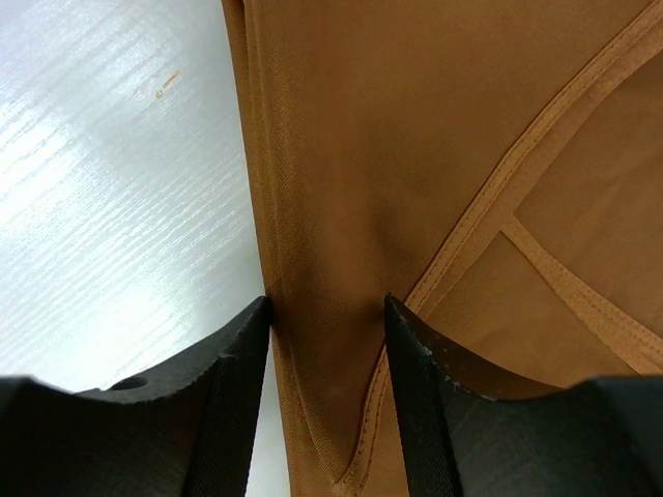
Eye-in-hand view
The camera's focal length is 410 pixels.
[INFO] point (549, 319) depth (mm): 182
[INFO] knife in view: No.
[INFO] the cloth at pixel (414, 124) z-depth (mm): 147
